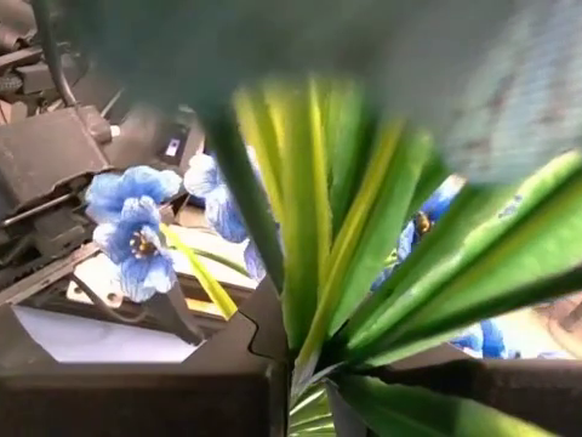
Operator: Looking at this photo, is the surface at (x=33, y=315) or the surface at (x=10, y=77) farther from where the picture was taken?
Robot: My answer is the surface at (x=33, y=315).
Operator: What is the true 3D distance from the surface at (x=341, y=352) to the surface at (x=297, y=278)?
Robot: Somewhere around 0.6 inches.
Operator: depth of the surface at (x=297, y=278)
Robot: 3.0 inches from the camera.
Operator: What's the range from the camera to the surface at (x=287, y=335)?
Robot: Looks like 2.7 inches.
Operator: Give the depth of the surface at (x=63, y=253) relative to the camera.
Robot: Estimated at 7.9 inches.
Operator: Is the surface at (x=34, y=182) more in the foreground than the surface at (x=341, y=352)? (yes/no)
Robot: No
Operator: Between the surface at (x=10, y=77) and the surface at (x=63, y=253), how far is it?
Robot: Looks like 3.7 inches.
